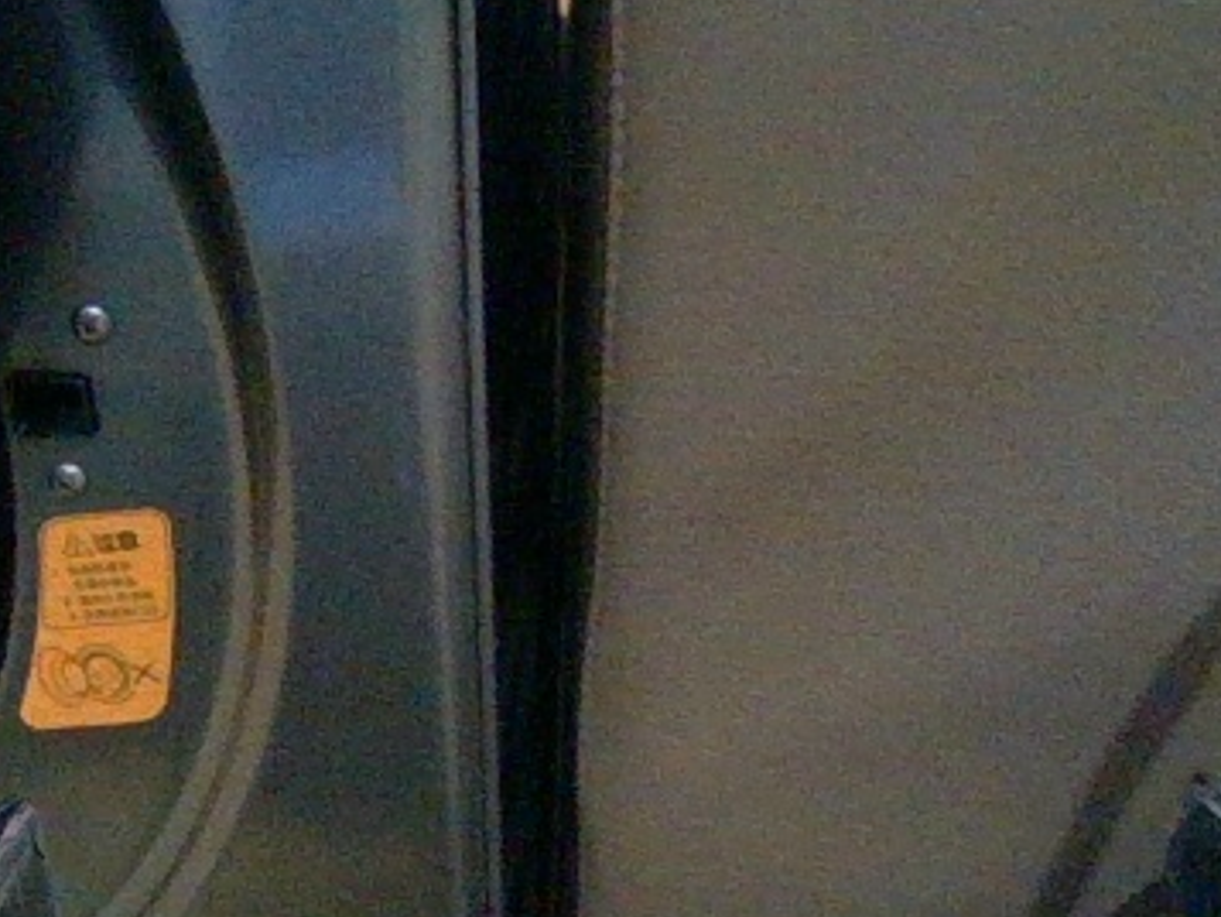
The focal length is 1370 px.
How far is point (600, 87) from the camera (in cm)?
26.9
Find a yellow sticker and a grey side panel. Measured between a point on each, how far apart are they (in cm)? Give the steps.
Yellow sticker: at (100, 617), depth ≈ 31.9 cm
Grey side panel: at (983, 432), depth ≈ 29.6 cm
Difference across the image ≈ 20.2 cm
Depth difference = 31.9 - 29.6 = 2.3 cm
Straight-line distance = √(difference across the image² + depth difference²) = √(20.2² + 2.3²) = 20.3 cm
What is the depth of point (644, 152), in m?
0.274
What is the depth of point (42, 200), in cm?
26.6
